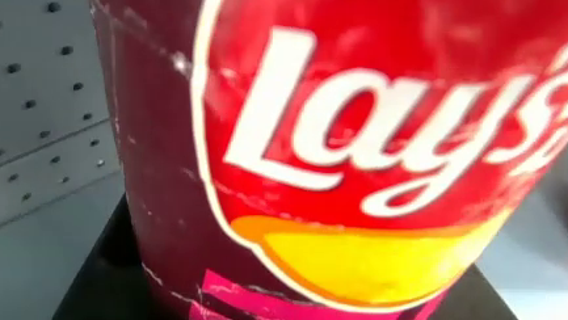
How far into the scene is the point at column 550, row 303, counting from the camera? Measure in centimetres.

29.4 centimetres

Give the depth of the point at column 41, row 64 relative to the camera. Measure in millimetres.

157 millimetres

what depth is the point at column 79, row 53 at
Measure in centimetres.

16.8 centimetres

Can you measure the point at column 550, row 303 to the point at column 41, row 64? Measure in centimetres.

31.9 centimetres

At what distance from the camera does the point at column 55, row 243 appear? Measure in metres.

0.230 metres

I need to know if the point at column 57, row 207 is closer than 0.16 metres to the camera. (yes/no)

No

